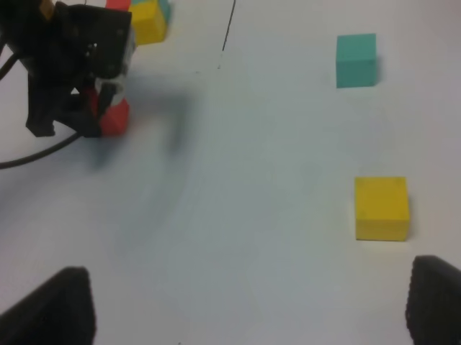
### If you cut out the yellow cube @ (382, 208) and the red cube @ (114, 116) and pasted them in a row reversing their left-to-right order, which would be leftmost, the red cube @ (114, 116) or the yellow cube @ (382, 208)?
The yellow cube

### Which direction, right or left, would the teal cube @ (356, 61) need to go to end up on the other side of the red cube @ (114, 116) as seen by the camera?
Left

### Hit the teal cube @ (356, 61) from its right side, as seen in the image: would it move toward the picture's middle?
Yes

